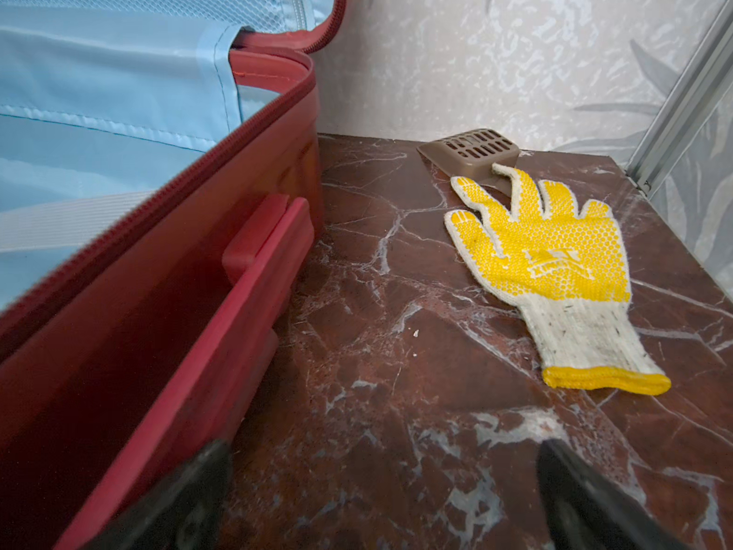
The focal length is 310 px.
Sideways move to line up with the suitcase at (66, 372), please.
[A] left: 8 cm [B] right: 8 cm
A
